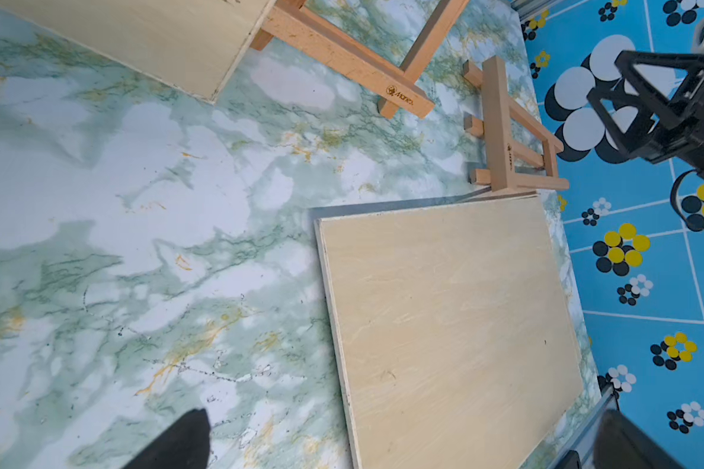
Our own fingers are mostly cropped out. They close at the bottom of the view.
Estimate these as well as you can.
**Question:** Tool tip moves 0.2 m along its heading. Still short of the plywood board @ (452, 330) afterwards?
**Answer:** Yes

**Question:** is the gripper right of the plywood board @ (452, 330)
**Answer:** No

